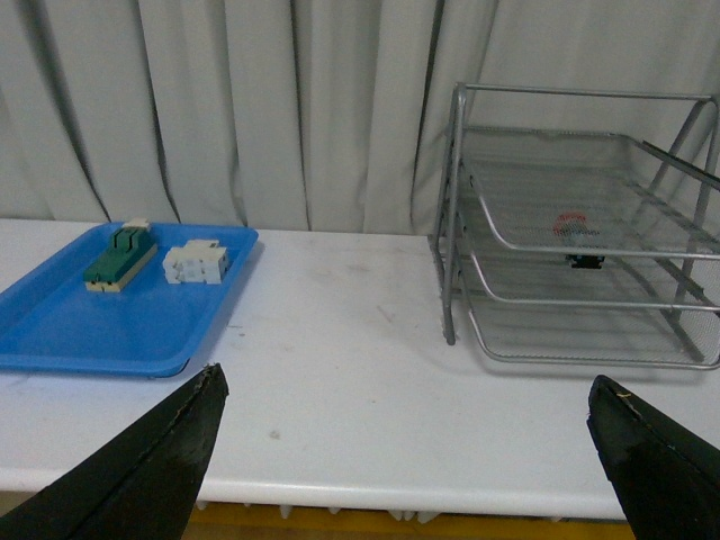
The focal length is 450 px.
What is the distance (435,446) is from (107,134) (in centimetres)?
63.3

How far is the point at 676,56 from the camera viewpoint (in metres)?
0.587

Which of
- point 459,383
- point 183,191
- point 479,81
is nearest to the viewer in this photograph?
point 459,383

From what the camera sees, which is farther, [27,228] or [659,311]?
[27,228]

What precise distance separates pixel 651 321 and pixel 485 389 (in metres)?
0.276

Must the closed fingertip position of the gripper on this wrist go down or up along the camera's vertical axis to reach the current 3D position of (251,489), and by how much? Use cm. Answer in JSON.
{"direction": "down", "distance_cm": 15.0}

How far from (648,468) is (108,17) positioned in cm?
72.7

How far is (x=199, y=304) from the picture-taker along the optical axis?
57.4 cm

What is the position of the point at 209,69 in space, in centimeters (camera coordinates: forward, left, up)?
(60.0, 20.2, 27.9)

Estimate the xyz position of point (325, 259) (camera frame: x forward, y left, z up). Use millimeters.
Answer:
(683, 51, 26)

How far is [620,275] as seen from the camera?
66.2 centimetres

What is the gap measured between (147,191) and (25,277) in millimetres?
221

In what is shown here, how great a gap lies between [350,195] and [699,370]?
0.506 metres

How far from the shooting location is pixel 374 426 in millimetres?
416

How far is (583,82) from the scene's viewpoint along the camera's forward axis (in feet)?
1.995

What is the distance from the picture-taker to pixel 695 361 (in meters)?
0.506

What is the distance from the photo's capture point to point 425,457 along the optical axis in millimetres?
389

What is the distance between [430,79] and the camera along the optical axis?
61.6 centimetres

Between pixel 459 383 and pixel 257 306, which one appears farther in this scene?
pixel 257 306

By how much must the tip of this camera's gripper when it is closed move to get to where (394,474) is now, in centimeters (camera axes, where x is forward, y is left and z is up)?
(27.3, -2.0, -14.4)

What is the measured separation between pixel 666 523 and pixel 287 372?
420 millimetres

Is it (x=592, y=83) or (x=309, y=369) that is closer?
(x=309, y=369)

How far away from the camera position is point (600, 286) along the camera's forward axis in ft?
2.080

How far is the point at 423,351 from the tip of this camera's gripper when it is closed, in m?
0.414

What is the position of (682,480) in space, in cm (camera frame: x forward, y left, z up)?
(7.3, -5.3, -3.4)

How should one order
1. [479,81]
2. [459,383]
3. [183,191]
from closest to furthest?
[459,383] < [479,81] < [183,191]

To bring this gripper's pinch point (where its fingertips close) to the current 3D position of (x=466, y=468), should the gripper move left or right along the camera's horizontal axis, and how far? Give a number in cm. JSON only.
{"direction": "right", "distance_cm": 8.2}
